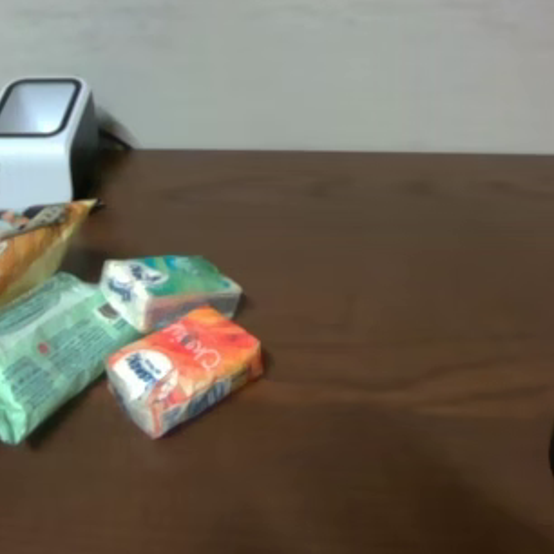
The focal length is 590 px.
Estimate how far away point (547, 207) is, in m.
0.487
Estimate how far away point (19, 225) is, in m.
0.351
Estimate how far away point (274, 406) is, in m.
0.314
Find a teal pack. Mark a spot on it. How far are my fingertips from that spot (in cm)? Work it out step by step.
Where the fingertips would meet: pixel (239, 457), depth: about 9.5 cm
Teal pack: pixel (31, 352), depth: about 30.4 cm
Forward = object depth - fingertip depth = 30.4 - 9.5 = 20.9 cm
Right of the fingertips: about -10.8 cm
Down from the fingertips: about 2.2 cm
Distance = sqrt(forward^2 + right^2 + down^2) = sqrt(20.9^2 + (-10.8)^2 + 2.2^2) = 23.6 cm
